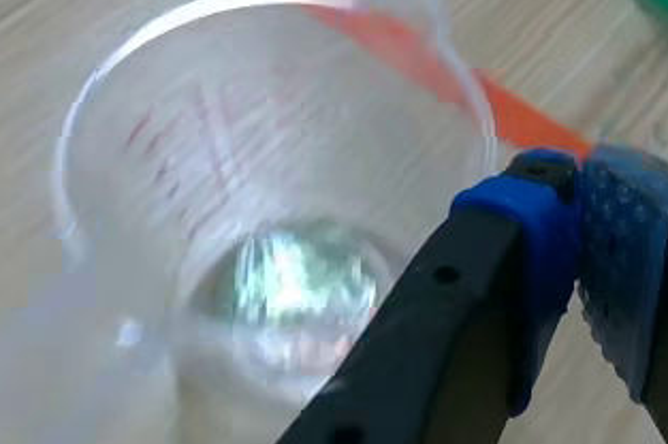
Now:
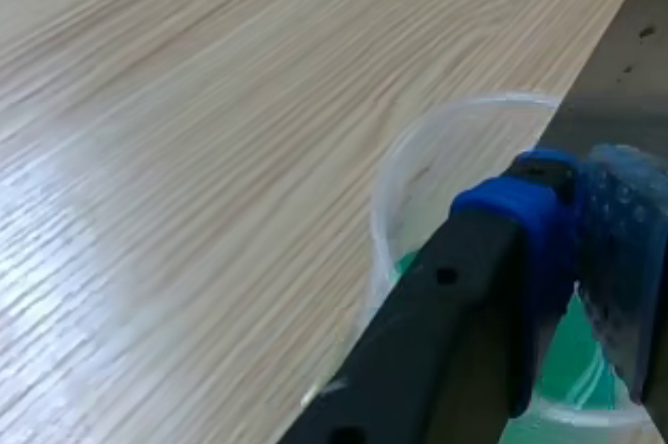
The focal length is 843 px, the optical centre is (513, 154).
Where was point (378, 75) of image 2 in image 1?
out of view
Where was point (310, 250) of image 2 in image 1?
out of view
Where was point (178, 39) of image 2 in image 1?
out of view
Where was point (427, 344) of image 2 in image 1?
on the gripper
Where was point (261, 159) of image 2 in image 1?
out of view
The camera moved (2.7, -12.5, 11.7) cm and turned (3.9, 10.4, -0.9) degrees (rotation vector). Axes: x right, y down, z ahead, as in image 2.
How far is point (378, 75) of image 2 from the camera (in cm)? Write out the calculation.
Match in image 1: out of view, so can't triangulate
Estimated depth ≈ 33.7 cm
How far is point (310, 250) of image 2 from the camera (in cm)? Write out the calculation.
Match in image 1: out of view, so can't triangulate
Estimated depth ≈ 27.7 cm
